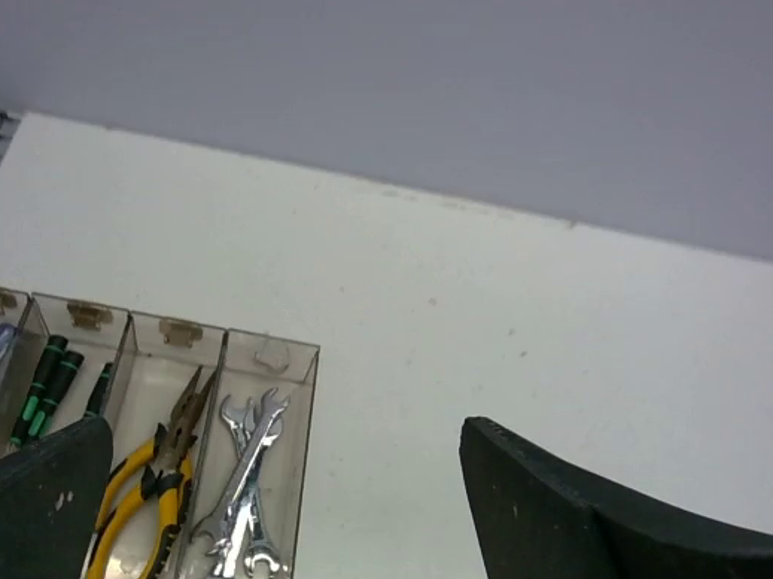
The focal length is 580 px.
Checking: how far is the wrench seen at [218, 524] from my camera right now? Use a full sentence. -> The wrench seen at [218, 524] lies at roughly 45.6 cm from the camera.
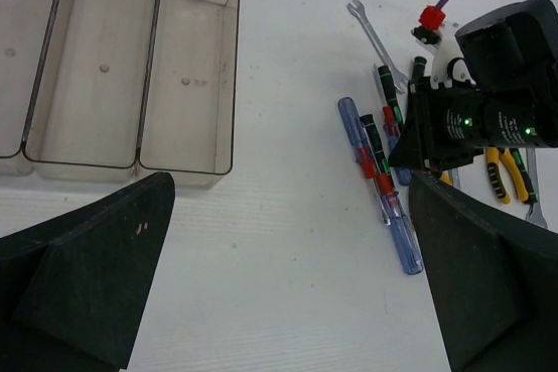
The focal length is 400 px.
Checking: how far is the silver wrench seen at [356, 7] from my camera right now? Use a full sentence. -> The silver wrench seen at [356, 7] lies at roughly 54.5 cm from the camera.
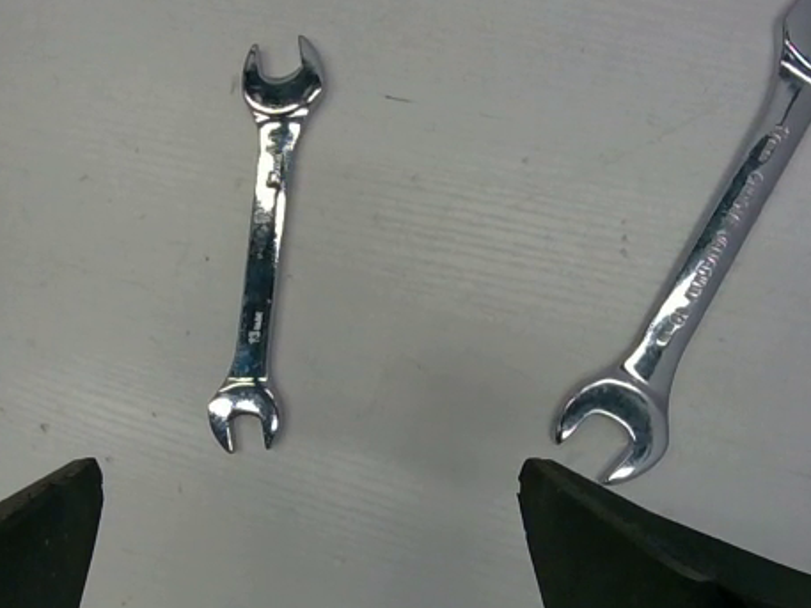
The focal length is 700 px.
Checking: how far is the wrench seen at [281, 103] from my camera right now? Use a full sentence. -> The wrench seen at [281, 103] lies at roughly 26.2 cm from the camera.
